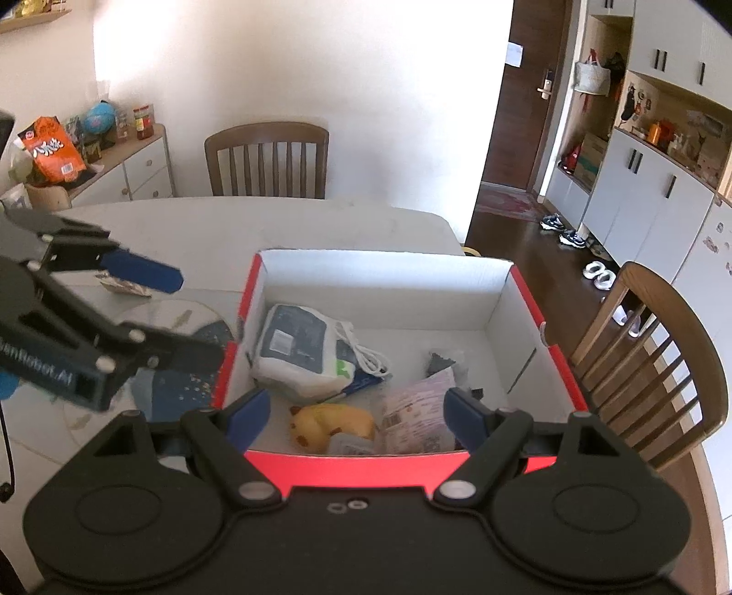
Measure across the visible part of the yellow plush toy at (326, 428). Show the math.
Actual size ≈ 7.0 cm
Endpoints: (290, 432), (375, 423)
Size in pixels = √((375 − 290)² + (432 − 423)²) = 85 px
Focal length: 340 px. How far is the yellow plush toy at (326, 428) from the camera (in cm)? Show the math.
Distance from the camera = focal length × actual size ÷ size in pixels = 340 × 7.0 ÷ 85 = 28.0 cm
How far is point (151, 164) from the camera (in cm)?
101.3
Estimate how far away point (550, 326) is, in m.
1.52
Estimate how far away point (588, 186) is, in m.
1.93
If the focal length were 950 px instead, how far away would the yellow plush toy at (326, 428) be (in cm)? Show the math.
Distance from the camera = focal length × actual size ÷ size in pixels = 950 × 7.0 ÷ 85 = 78.2 cm
